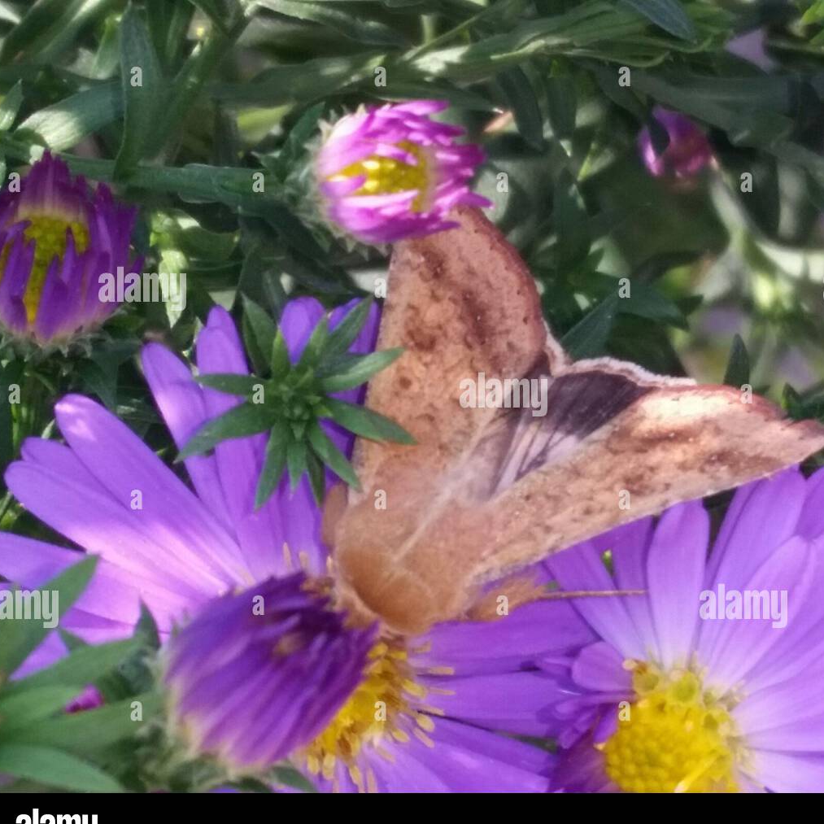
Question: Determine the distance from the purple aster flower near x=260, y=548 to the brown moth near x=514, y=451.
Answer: About 16 millimeters.

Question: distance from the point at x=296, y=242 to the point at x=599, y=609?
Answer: About 27 millimeters.

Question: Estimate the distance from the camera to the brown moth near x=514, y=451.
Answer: About 96 millimeters.

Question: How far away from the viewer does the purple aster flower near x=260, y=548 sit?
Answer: About 101 millimeters.

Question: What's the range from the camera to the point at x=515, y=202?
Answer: About 113 millimeters.

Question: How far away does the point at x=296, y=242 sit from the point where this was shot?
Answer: About 100 millimeters.

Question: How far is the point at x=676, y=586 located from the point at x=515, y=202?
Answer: About 27 millimeters.

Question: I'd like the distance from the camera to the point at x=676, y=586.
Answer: About 103 millimeters.

